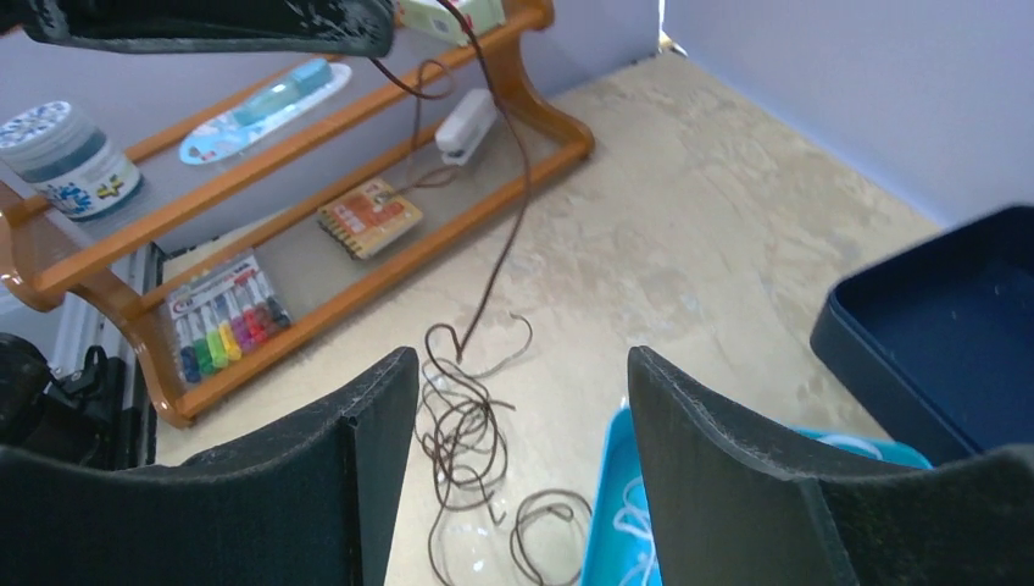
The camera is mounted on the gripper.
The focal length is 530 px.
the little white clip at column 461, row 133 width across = 45 mm.
